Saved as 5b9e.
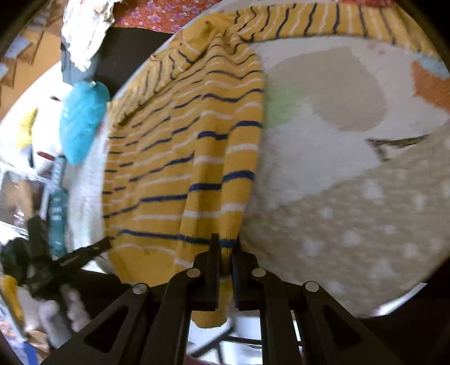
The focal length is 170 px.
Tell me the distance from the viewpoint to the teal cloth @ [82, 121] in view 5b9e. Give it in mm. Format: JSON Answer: {"value_mm": 466}
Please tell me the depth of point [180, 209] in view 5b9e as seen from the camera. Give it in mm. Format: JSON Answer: {"value_mm": 159}
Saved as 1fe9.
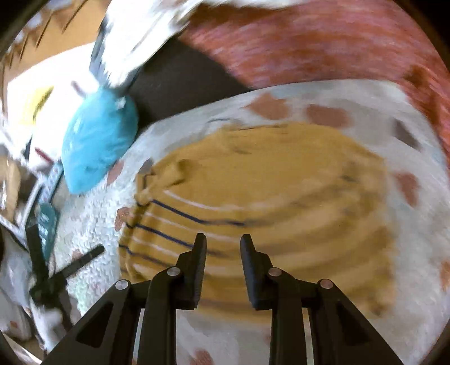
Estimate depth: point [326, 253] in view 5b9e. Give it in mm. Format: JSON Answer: {"value_mm": 98}
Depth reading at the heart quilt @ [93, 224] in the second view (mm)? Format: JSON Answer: {"value_mm": 387}
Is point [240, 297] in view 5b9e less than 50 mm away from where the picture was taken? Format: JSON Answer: {"value": false}
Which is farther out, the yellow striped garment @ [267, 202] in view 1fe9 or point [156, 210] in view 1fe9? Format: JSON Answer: {"value": "point [156, 210] in view 1fe9"}
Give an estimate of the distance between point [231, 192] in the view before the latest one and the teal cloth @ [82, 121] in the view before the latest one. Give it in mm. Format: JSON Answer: {"value_mm": 714}
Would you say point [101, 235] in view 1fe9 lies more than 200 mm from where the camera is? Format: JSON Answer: {"value": true}
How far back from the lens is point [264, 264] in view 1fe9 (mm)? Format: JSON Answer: {"value_mm": 85}
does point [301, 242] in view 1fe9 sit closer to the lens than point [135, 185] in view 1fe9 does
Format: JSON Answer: {"value": true}
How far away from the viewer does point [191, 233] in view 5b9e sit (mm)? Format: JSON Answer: {"value_mm": 127}
